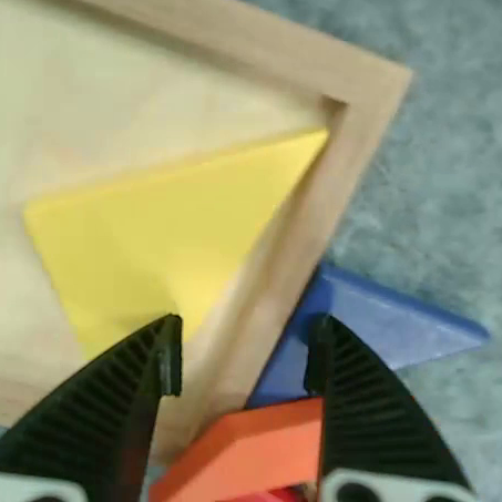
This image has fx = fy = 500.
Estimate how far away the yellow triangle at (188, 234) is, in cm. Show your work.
Real span ≈ 3.8 cm
Opposite edges: (171, 163), (208, 314)
Span in pixels = √((208 - 171)² + (314 - 163)²) = 155 px
Distance from the camera = focal length × real span / span in pixels = 500 × 3.8 / 155 = 12.3 cm
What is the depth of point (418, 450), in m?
0.082
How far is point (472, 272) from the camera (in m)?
0.125
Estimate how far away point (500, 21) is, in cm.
10.2
